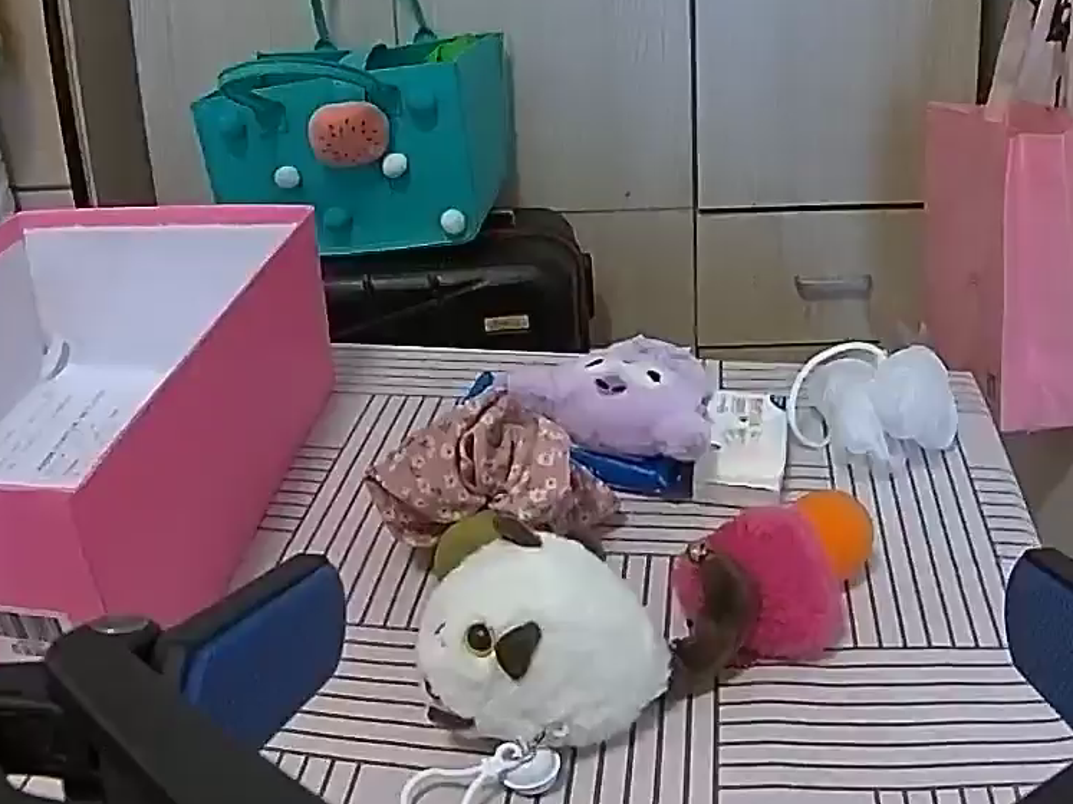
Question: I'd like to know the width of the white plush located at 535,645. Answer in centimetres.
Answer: Around 8.0cm.

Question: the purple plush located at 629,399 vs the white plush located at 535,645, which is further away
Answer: The purple plush.

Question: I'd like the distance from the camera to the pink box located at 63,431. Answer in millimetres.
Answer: Around 541mm.

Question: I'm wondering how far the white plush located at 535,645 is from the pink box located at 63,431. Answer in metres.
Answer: Around 0.369m.

